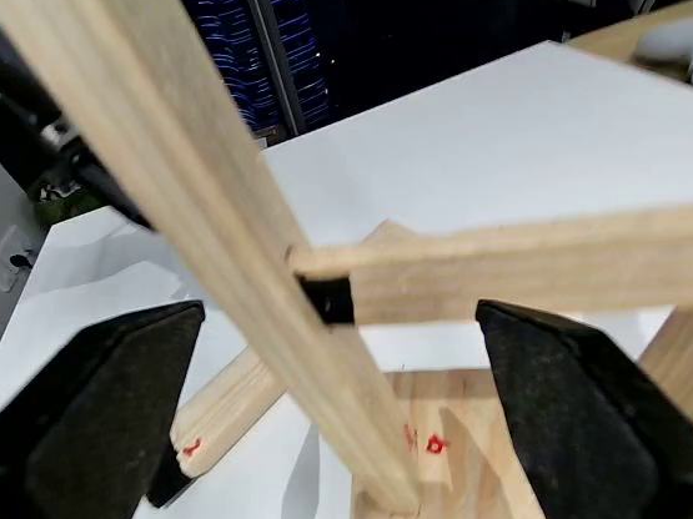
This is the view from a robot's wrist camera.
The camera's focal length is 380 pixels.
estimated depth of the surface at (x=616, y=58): 19.3 in
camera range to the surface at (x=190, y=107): 3.3 in
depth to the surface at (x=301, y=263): 4.2 in
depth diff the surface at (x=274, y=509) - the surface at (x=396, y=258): 3.3 in
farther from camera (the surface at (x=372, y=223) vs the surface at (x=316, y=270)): The surface at (x=372, y=223)
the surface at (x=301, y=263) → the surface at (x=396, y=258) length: 1.1 in
